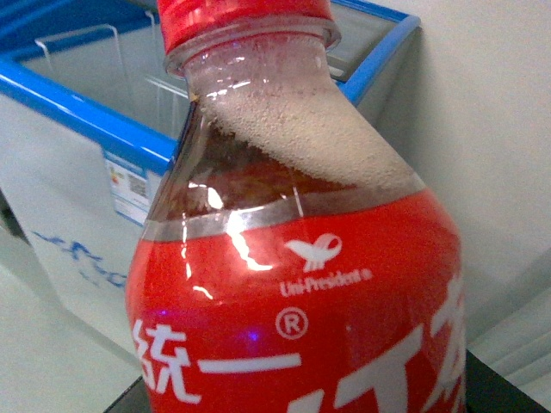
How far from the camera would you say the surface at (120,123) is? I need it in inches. I'd estimate 12.9 inches.
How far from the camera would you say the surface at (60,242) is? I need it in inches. I'd estimate 22.3 inches.
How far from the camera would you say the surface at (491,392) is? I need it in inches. I'd estimate 2.6 inches.
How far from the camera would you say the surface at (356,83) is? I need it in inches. I'd estimate 15.2 inches.
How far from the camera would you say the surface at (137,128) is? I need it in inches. I'd estimate 12.8 inches.
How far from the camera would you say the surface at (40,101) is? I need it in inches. I'd estimate 13.7 inches.
